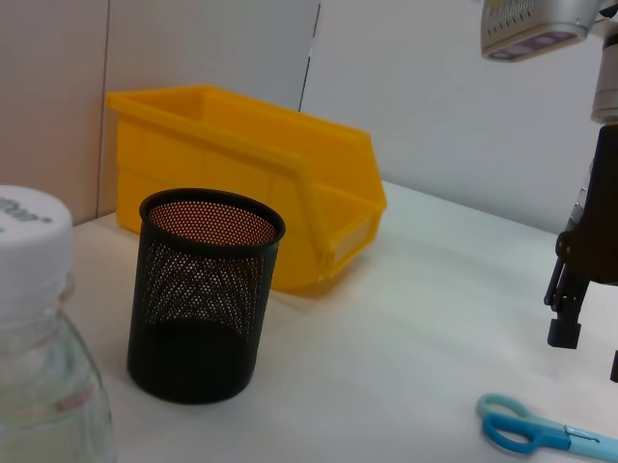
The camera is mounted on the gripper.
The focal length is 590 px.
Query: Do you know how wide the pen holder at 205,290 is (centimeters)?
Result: 7.4
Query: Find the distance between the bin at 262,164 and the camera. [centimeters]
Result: 43.3
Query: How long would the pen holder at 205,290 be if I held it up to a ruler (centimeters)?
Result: 12.9
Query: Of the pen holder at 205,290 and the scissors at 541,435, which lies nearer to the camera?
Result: pen holder
